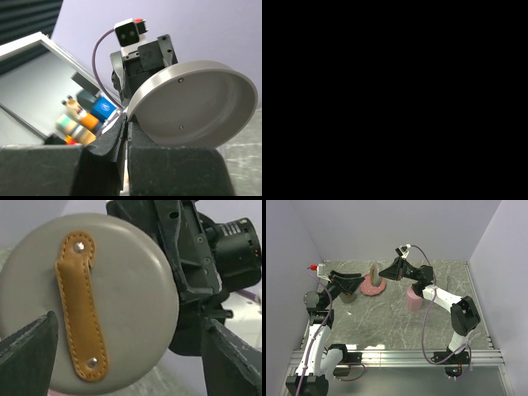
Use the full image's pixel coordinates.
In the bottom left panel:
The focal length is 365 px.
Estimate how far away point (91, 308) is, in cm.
19.5
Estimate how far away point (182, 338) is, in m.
0.39
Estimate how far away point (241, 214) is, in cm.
84.8
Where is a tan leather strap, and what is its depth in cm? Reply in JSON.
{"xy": [81, 305], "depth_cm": 19.4}
